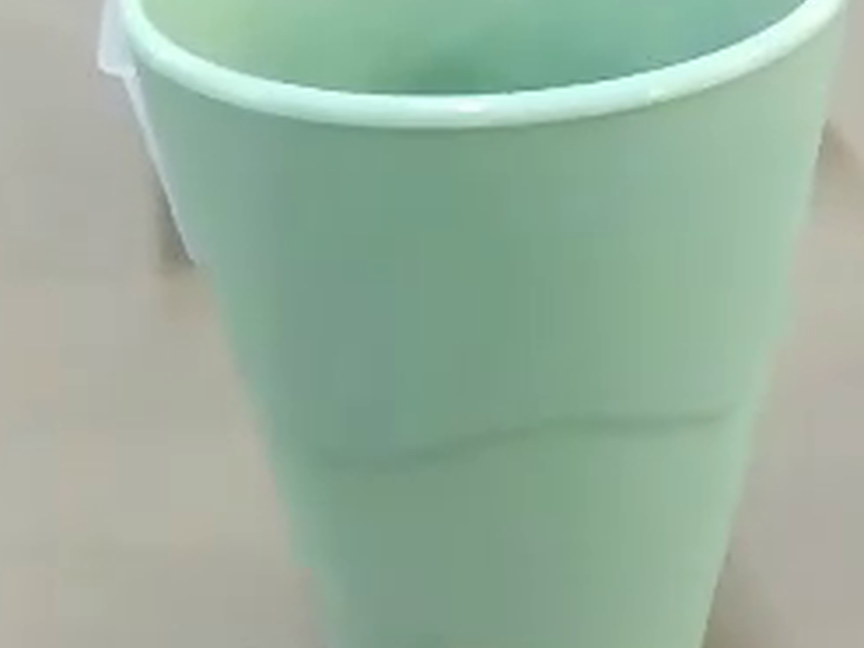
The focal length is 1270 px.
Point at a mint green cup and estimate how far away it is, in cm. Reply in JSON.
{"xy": [515, 1], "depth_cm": 18.2}
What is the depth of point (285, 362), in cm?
14.9
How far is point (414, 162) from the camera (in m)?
0.118
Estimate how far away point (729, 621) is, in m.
0.258
